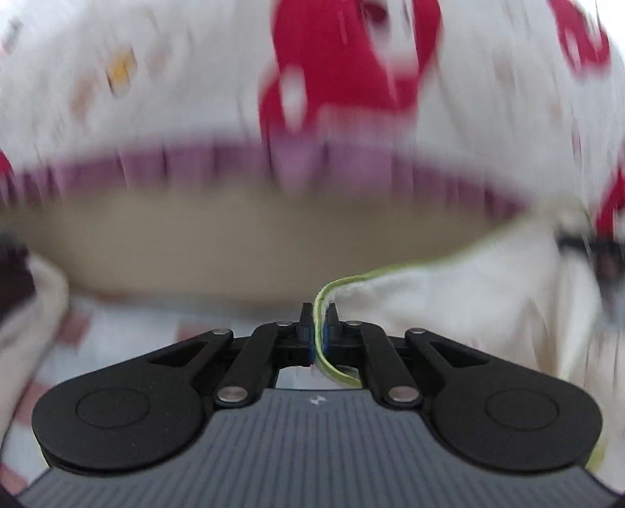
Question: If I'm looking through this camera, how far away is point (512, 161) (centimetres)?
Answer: The depth is 29.1 centimetres.

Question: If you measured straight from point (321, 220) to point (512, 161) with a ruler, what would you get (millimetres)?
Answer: About 258 millimetres.

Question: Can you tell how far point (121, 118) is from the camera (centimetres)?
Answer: Close to 23.6 centimetres.

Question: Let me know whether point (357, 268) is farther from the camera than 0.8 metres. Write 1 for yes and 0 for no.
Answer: 0

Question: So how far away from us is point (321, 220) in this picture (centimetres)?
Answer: Close to 32.7 centimetres.

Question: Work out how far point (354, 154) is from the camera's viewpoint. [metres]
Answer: Approximately 0.271 metres.

